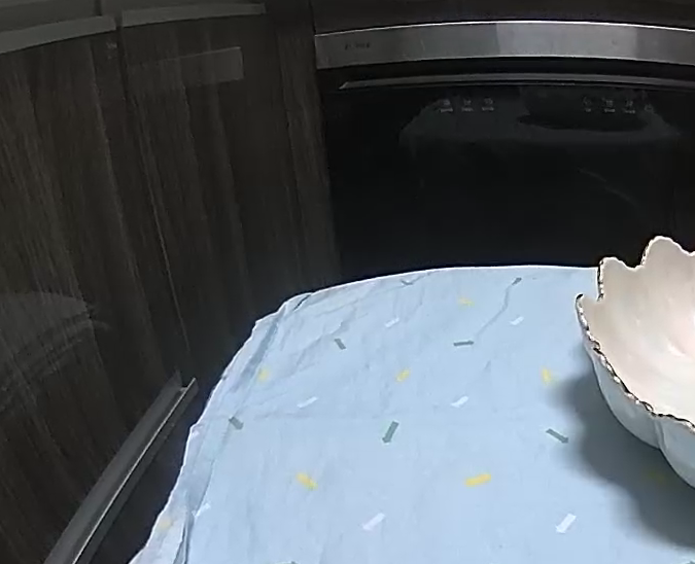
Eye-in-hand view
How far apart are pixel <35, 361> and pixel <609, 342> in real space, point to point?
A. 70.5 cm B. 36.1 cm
B
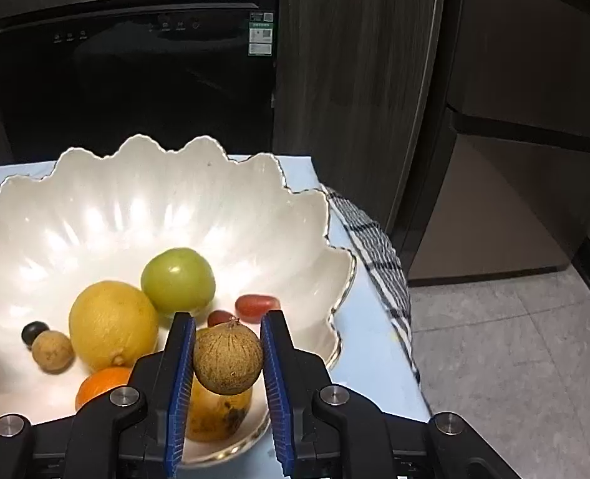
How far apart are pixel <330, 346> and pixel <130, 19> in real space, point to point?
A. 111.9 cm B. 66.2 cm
B
